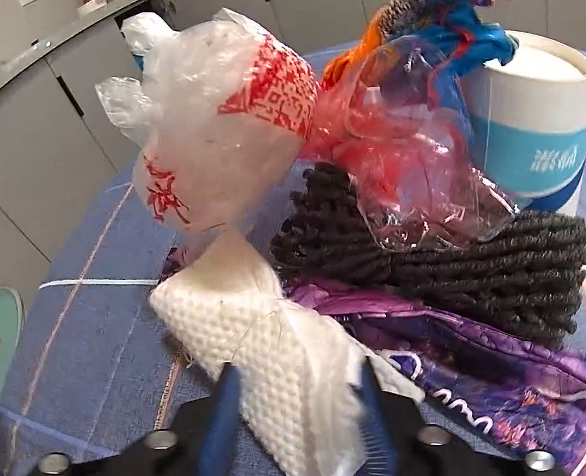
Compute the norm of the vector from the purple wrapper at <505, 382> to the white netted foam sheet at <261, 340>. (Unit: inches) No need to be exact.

~3 inches.

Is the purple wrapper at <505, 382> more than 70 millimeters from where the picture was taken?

Yes.

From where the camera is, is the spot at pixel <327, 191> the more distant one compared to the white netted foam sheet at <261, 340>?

Yes.

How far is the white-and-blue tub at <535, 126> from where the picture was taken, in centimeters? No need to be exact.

~9 centimeters.

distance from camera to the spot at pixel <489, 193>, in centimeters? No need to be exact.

~10 centimeters.

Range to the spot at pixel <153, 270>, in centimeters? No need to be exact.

~19 centimeters.

